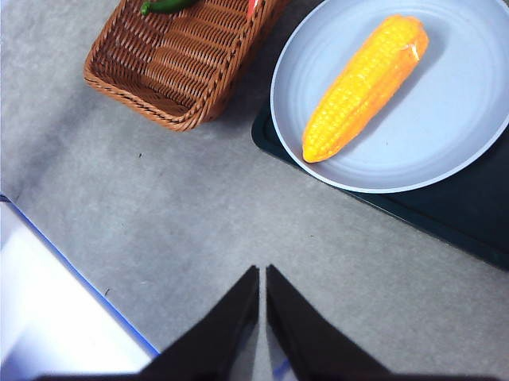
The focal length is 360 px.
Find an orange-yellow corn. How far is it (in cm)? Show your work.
Position in the image: (363, 83)
Edges: (340, 73), (383, 107)
Size in the image = sqrt((383 - 340)**2 + (107 - 73)**2) = 55 px
Actual size ~ 4.4 cm
Distance = focal length * actual size / size in the image = 360 * 4.4 / 55 = 28.8 cm
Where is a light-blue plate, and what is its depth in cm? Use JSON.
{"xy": [445, 119], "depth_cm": 28.9}
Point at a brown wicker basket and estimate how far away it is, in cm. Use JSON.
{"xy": [187, 59], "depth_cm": 41.4}
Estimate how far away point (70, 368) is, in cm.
37.7
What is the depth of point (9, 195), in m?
0.496
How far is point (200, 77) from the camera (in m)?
0.398
